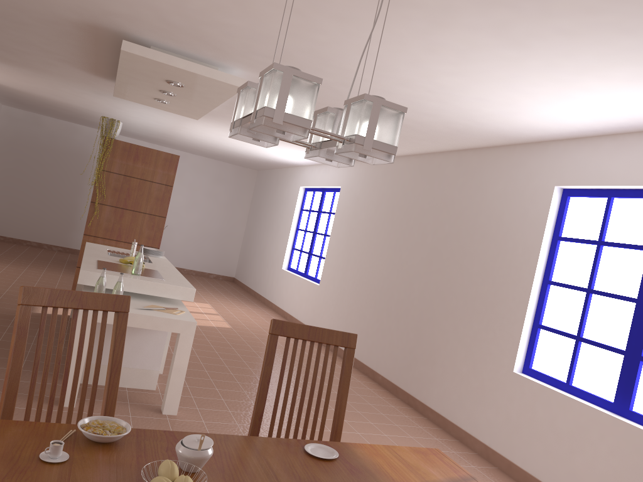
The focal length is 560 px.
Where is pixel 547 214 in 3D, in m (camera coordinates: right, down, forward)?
(1.70, -0.20, 4.20)

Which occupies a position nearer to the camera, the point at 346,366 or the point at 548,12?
the point at 346,366

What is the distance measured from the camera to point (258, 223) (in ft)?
37.2

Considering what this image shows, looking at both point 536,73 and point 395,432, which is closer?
point 536,73

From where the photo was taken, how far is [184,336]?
3.73m

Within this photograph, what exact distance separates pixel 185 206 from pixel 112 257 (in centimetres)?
676

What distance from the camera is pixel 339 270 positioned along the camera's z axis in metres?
7.36

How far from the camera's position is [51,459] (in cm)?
131

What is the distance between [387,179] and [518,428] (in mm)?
3392

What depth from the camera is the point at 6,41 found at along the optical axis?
5041 mm

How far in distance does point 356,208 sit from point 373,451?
218 inches

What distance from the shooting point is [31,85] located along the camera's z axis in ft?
23.9

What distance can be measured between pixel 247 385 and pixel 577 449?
260 cm

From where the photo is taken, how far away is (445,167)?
5.57m

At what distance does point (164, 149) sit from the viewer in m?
11.4

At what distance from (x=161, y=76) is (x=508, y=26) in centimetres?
286

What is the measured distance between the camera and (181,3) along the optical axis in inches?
123

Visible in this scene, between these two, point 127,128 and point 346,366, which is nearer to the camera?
point 346,366

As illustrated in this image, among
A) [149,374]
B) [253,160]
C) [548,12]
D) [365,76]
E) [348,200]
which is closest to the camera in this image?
[548,12]

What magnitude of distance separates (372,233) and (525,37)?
4.22 metres

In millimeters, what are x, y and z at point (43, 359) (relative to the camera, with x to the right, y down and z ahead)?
(-2147, 915, 4303)

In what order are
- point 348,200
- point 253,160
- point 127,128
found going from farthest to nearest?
point 253,160, point 127,128, point 348,200

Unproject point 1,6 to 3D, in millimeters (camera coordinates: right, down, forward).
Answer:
(-2276, -1668, 3961)
